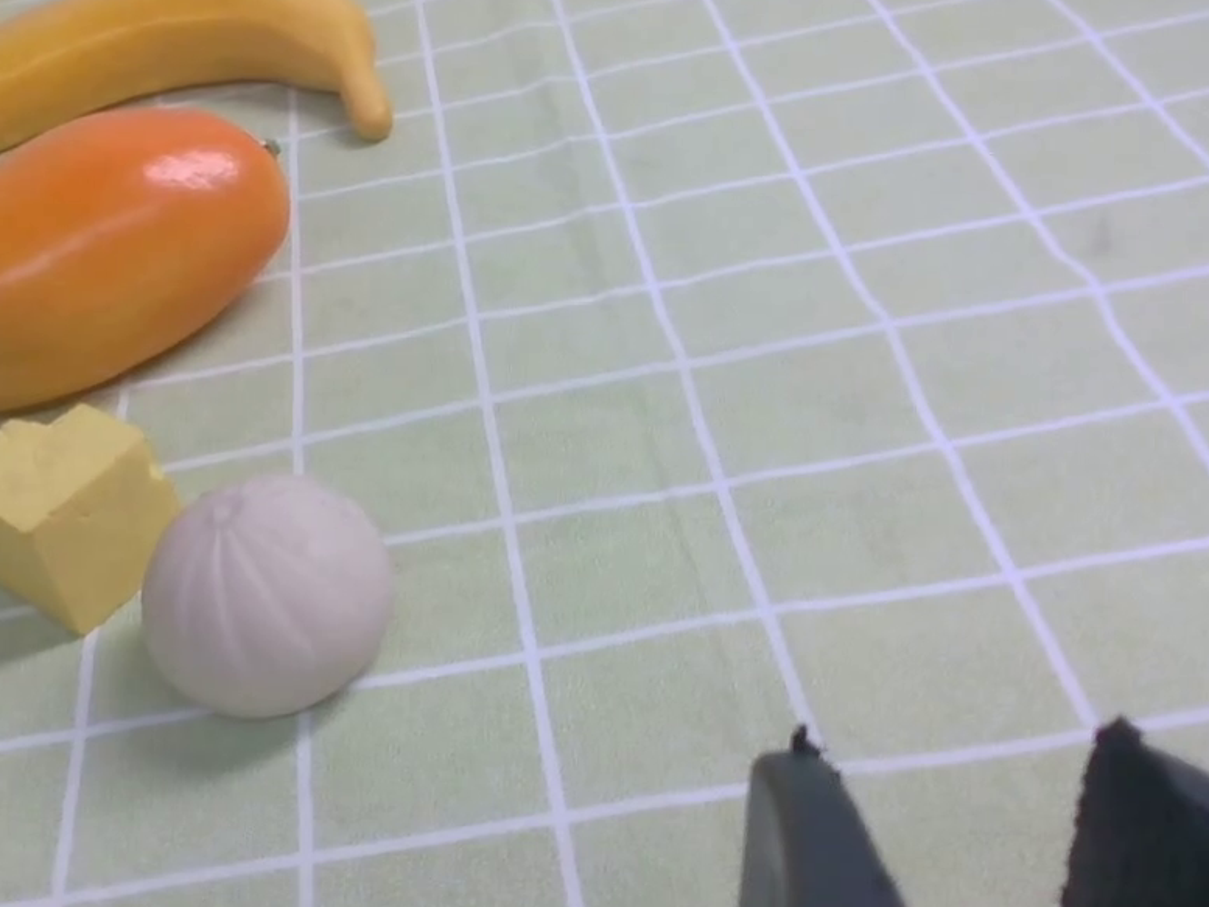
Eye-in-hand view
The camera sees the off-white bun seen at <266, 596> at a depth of 27.0 cm.
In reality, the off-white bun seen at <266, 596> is 4.9 cm wide.
